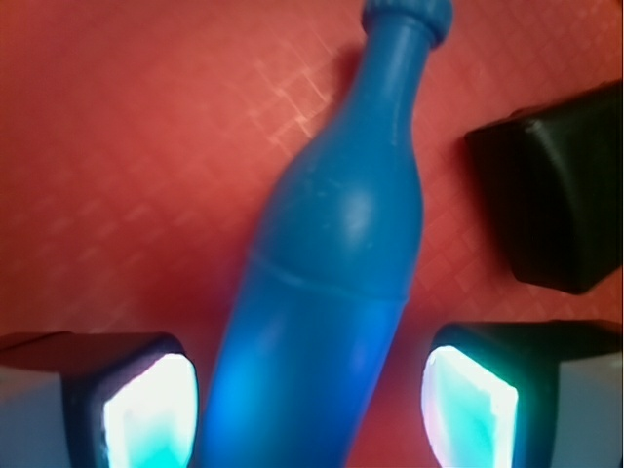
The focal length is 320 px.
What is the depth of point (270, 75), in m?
0.07
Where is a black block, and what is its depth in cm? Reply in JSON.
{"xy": [551, 195], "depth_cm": 6.5}
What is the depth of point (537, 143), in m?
0.06
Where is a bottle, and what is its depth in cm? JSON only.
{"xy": [331, 253], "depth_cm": 5.3}
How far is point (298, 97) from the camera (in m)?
0.08
